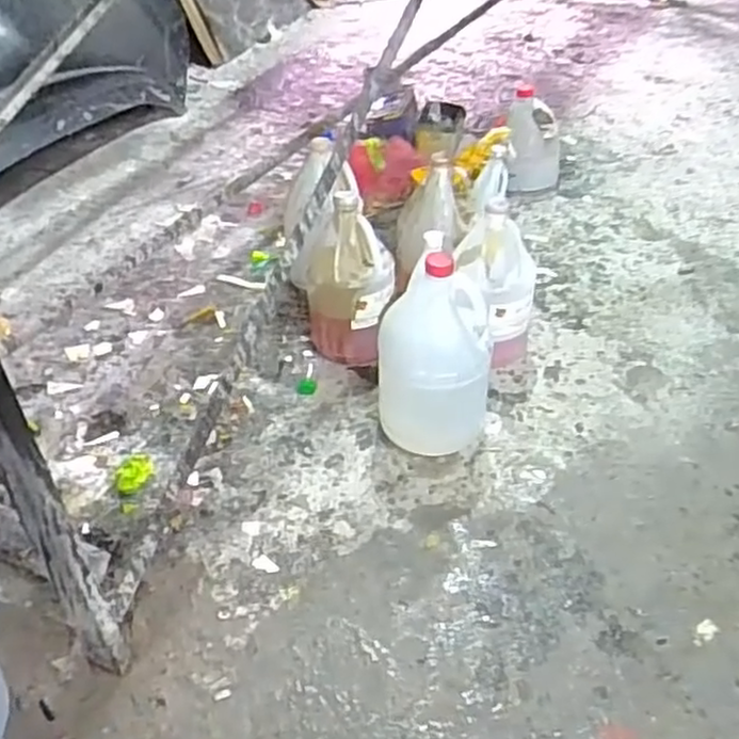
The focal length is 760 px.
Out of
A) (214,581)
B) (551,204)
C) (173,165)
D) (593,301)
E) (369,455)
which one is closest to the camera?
(214,581)

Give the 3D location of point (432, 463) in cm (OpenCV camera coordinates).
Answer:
(9.9, 14.8, 118.8)

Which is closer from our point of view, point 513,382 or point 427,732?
point 427,732

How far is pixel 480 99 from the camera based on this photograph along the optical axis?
2431 mm

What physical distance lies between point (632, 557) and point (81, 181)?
5.550ft

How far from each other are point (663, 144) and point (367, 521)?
153.0 centimetres

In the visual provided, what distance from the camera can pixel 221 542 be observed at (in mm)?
1090

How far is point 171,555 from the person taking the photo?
1075mm

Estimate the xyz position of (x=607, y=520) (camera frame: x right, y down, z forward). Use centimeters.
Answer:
(34.6, 22.0, 109.5)

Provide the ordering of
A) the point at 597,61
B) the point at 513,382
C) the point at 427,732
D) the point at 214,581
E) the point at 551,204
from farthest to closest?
1. the point at 597,61
2. the point at 551,204
3. the point at 513,382
4. the point at 214,581
5. the point at 427,732

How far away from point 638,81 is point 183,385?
6.247 ft

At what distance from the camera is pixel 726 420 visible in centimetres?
123.8

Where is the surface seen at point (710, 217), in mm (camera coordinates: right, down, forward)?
(789, -352, 1749)

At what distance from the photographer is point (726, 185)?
1.868 meters

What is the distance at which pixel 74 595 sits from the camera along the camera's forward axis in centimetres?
85.9

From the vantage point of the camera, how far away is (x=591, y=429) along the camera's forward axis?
4.029 feet

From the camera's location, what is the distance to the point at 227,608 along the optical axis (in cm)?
100.5

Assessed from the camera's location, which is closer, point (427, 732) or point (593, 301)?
point (427, 732)

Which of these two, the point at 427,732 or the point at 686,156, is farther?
the point at 686,156

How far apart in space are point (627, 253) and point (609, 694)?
103.7 centimetres

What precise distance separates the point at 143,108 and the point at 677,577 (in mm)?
2030

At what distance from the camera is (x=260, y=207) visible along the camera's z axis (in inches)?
72.18

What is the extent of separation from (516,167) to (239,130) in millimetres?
917
